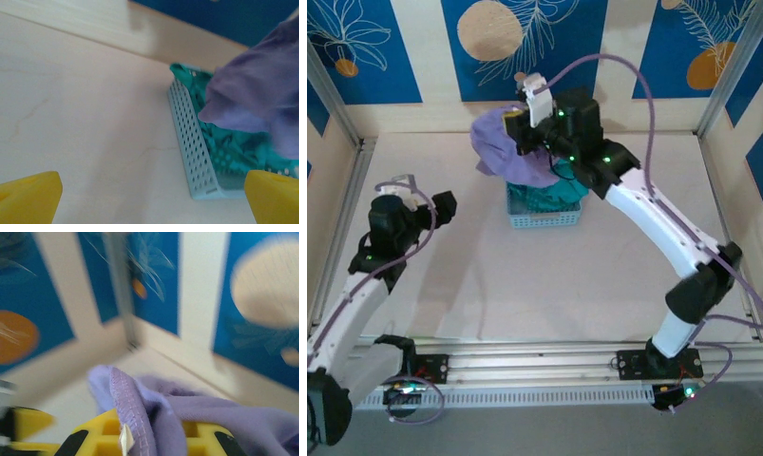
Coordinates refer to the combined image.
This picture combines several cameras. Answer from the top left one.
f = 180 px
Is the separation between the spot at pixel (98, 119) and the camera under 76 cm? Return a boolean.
True
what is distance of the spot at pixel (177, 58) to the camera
About 55.6 cm.
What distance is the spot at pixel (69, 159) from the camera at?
It's roughly 28.9 cm from the lens.
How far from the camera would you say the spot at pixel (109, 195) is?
28.1 cm.
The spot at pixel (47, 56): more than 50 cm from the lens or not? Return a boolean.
False
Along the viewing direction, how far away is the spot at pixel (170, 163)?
35.6 cm, roughly.
